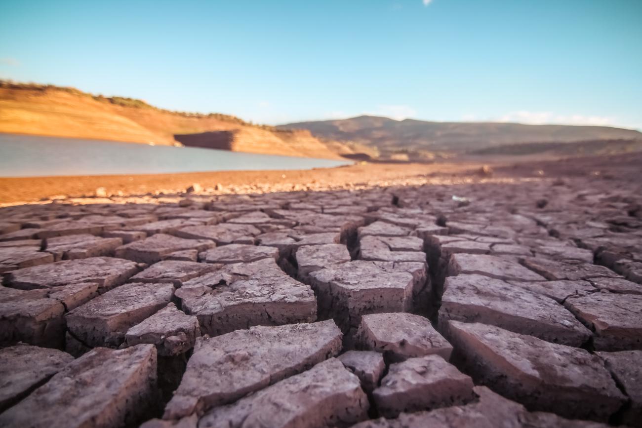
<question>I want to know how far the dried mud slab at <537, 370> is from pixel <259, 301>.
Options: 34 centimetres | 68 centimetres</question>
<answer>34 centimetres</answer>
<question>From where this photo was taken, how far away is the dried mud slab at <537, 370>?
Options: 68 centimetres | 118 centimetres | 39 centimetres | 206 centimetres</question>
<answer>39 centimetres</answer>
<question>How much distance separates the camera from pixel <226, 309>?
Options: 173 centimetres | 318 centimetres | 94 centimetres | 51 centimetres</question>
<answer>51 centimetres</answer>
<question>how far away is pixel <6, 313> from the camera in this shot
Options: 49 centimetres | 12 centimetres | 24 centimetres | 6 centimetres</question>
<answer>49 centimetres</answer>
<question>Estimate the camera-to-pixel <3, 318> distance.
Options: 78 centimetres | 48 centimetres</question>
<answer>48 centimetres</answer>
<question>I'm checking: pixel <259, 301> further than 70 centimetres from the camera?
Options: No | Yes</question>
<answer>No</answer>
